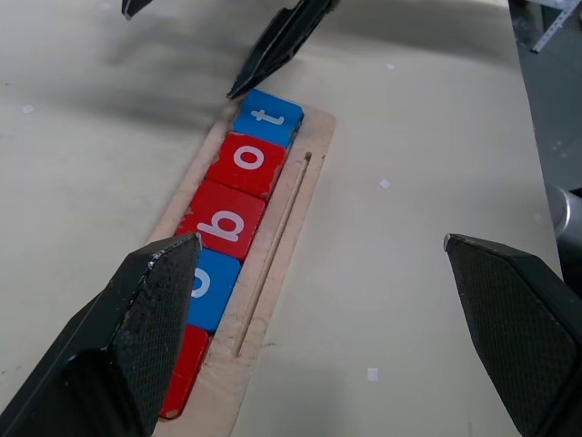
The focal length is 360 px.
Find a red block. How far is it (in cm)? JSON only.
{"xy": [225, 214], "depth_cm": 15.7}
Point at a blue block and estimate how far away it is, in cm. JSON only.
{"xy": [269, 118], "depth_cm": 18.3}
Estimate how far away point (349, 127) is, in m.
0.201
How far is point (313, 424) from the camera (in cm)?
12.9
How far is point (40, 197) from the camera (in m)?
0.158
